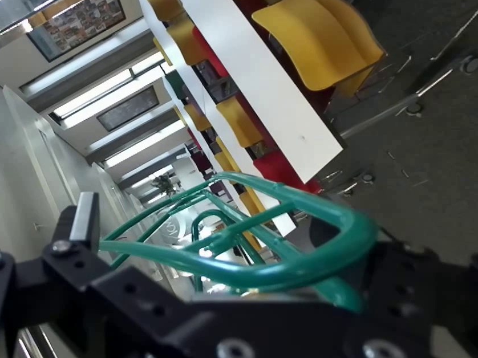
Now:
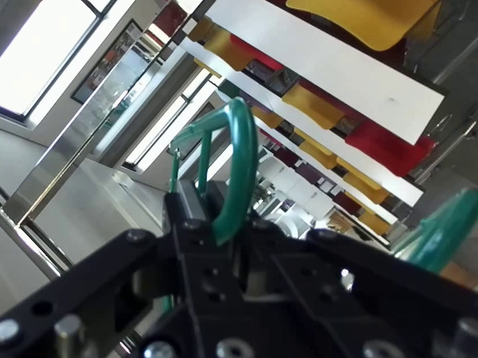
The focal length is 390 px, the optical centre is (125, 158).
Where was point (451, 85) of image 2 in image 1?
[351, 143]
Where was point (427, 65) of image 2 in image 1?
[340, 121]
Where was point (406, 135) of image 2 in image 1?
[302, 174]
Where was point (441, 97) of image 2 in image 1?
[340, 148]
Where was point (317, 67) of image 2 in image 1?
[256, 86]
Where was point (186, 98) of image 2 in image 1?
[133, 73]
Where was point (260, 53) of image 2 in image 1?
[213, 56]
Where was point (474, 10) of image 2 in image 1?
[392, 89]
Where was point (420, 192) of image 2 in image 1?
[294, 226]
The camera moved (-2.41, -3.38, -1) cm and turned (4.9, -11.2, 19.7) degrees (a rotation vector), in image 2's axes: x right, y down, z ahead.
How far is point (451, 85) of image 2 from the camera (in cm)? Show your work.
In image 1: (351, 143)
Lens distortion: small
Without the rotation = (351, 143) rotated by (-4.9, 11.2, -19.7) degrees = (447, 76)
Parallax in y = 76 - 85 = -9 px, too small to triangulate
Depth ≈ 277.7 cm
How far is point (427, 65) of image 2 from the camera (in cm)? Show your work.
In image 1: (340, 121)
Lens distortion: small
Without the rotation = (340, 121) rotated by (-4.9, 11.2, -19.7) degrees = (423, 58)
Parallax in y = 58 - 65 = -7 px, too small to triangulate
Depth ≈ 267.8 cm
